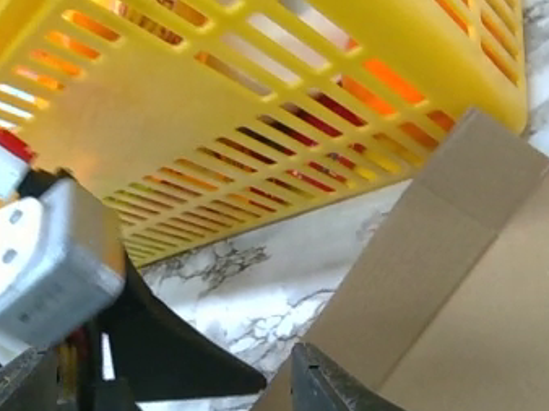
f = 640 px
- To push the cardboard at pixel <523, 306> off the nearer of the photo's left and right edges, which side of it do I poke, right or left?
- left
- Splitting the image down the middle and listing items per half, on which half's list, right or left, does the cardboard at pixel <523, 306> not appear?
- left
